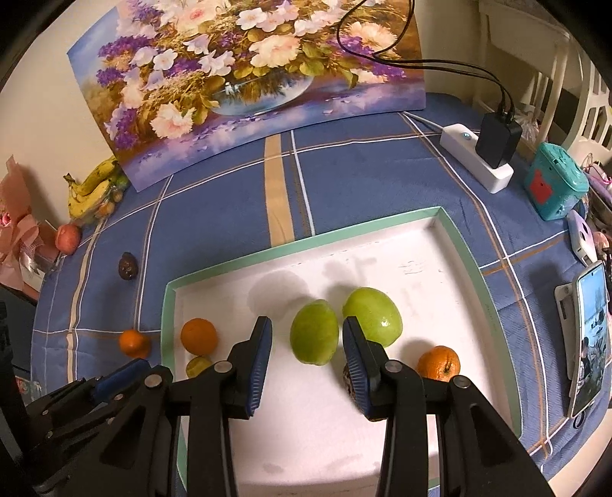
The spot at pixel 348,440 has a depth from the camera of 14 centimetres.
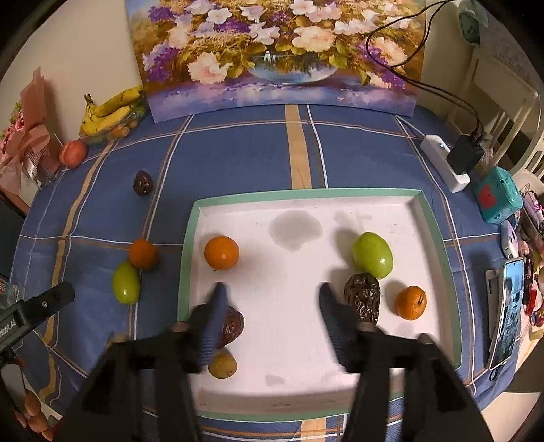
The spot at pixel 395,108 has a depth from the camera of 32 centimetres.
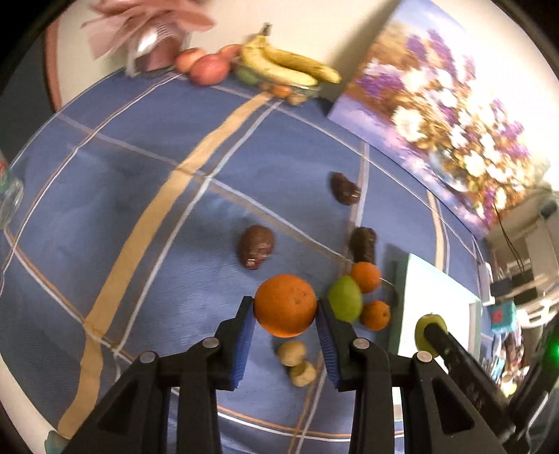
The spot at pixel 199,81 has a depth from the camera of 29 centimetres.
